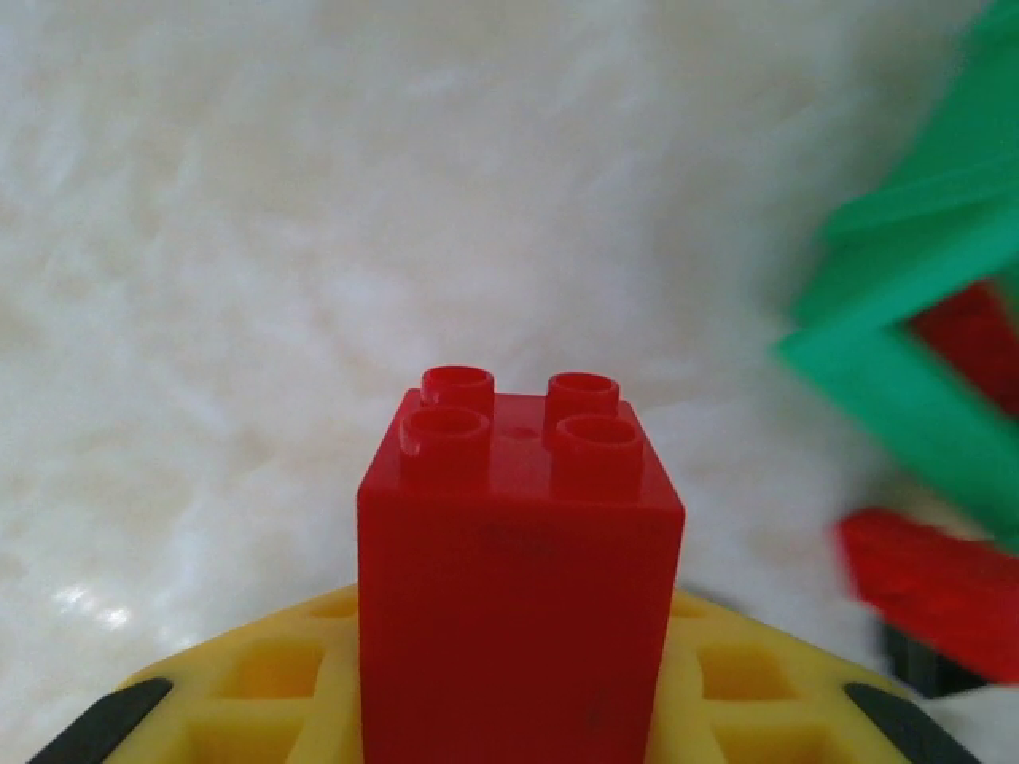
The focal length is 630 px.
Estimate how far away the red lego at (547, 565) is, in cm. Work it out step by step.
Actual span ≈ 3.0 cm
Endpoints: (359, 565), (677, 565)
Span in pixels = 677 − 359 = 318 px
Depth = focal length × actual span / span in pixels = 630 × 3.0 / 318 = 5.9 cm
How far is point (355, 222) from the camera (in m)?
0.190
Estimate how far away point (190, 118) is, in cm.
17.9
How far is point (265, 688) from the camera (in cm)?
6.6
